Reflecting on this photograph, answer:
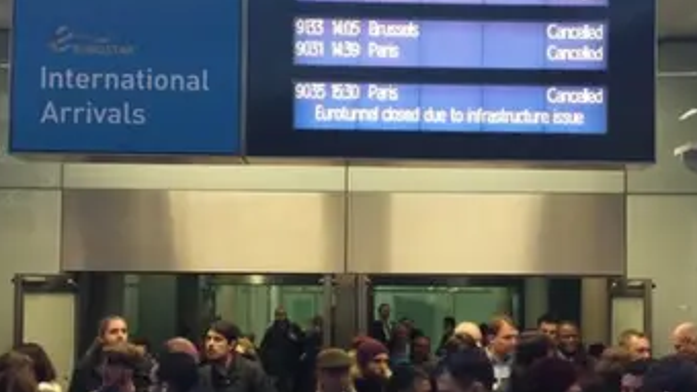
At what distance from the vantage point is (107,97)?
6928 mm

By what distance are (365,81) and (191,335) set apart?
5.77 metres

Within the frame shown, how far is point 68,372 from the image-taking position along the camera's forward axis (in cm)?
1226

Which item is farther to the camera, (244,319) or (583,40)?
(244,319)

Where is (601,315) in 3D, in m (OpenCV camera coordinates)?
(2.43, 1.14, 12.21)

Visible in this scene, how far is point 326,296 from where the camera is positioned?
12.0 meters

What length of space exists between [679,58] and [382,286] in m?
3.61

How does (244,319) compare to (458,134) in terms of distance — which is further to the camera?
(244,319)

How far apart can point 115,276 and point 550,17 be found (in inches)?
258

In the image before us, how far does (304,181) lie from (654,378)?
26.5 feet

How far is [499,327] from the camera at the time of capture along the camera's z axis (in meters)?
9.73

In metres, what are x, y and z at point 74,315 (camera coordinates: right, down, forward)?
(-2.57, 1.12, 12.16)

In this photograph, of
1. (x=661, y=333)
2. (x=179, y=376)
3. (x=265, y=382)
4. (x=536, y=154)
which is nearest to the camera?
(x=179, y=376)

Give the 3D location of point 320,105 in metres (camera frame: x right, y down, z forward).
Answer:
(-0.15, -0.49, 7.00)

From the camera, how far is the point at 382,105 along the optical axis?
23.0ft

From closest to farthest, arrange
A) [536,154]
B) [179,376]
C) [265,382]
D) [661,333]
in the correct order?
[179,376] → [536,154] → [265,382] → [661,333]

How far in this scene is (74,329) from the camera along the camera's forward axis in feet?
39.8

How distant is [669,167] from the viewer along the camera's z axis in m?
12.3

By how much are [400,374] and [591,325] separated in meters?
6.36

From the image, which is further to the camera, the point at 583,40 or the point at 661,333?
the point at 661,333

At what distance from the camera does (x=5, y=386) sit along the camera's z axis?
6.64 metres

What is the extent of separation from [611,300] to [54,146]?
675 cm

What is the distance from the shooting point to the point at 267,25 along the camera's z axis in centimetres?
706
